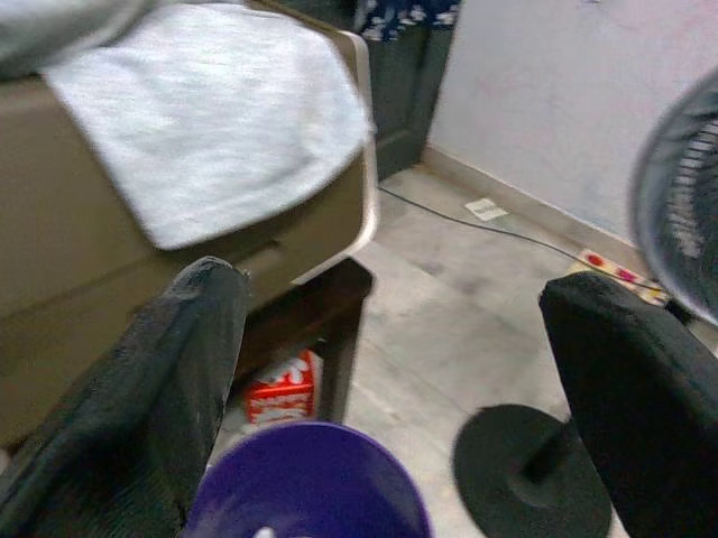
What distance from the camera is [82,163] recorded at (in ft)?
0.844

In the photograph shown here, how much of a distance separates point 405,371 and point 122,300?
75.7cm

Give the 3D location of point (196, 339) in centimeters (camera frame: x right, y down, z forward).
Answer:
(-2.5, 1.1, 7.0)

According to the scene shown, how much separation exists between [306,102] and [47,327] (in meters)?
0.219

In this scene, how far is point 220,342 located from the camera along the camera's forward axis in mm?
83

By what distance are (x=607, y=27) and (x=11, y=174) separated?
1306 mm

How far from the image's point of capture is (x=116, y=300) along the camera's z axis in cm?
29.6

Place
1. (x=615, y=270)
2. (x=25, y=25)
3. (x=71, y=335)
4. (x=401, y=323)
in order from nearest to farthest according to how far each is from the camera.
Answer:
1. (x=25, y=25)
2. (x=71, y=335)
3. (x=401, y=323)
4. (x=615, y=270)

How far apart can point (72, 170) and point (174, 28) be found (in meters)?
0.105

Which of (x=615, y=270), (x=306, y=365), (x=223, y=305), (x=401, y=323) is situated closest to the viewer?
(x=223, y=305)

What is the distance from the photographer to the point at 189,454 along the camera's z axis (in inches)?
2.79

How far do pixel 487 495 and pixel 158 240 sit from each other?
0.765 metres

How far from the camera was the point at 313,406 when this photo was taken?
0.854m

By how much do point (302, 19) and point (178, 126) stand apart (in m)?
0.199

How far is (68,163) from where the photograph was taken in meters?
0.253

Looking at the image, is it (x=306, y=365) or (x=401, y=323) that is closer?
(x=306, y=365)

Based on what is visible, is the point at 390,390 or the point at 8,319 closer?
the point at 8,319

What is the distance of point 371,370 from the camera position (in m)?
0.975

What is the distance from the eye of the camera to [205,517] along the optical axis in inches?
20.53

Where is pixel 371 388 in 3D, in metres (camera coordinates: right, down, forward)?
(0.027, 0.256, 0.945)

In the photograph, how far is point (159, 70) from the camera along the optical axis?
26.2cm

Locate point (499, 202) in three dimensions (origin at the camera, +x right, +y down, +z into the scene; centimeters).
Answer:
(46.0, -20.8, 147.1)

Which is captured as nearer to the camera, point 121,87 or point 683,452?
point 683,452
